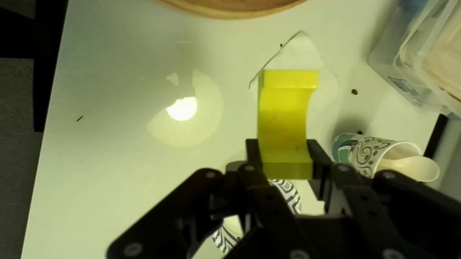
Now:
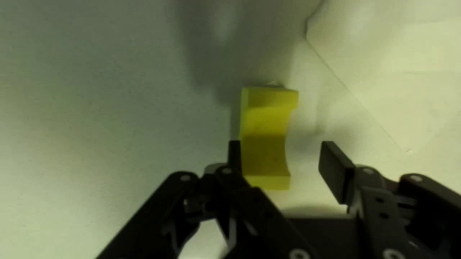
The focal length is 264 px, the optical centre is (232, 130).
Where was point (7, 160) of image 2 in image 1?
[110, 145]
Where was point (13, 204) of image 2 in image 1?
[110, 167]
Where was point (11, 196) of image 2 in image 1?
[109, 163]
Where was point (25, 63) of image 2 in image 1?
[126, 99]
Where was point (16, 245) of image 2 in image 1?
[108, 189]
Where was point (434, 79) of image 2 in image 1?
hidden
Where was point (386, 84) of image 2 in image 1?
hidden
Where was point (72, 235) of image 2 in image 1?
[138, 183]
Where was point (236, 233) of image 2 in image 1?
on the gripper
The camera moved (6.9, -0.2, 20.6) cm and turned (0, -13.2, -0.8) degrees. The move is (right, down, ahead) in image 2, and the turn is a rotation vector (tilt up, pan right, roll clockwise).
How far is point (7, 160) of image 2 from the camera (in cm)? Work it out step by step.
Same point in image 1: (110, 145)
Lens distortion: small
Corrected for the turn = (110, 145) rotated by (0, 13.2, 0.8) degrees = (178, 143)
Parallax in x = 178 - 7 = 171 px
Pixels from centre = 178 - 232 = -54 px
Depth = (focal length * move right - pixels from centre * move ahead) / parallax = (264 * 6.9 - (-54) * 20.6) / 171 = (1821.6 - (-1112.4)) / 171 = 2934 / 171 = 17.2 cm
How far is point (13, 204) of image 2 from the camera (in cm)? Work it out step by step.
Same point in image 1: (110, 167)
Lens distortion: small
Corrected for the turn = (110, 167) rotated by (0, 13.2, 0.8) degrees = (177, 163)
Parallax in x = 177 - 13 = 164 px
Pixels from centre = 177 - 232 = -55 px
Depth = (focal length * move right - pixels from centre * move ahead) / parallax = (264 * 6.9 - (-55) * 20.6) / 164 = (1821.6 - (-1133)) / 164 = 2954.6 / 164 = 18.0 cm
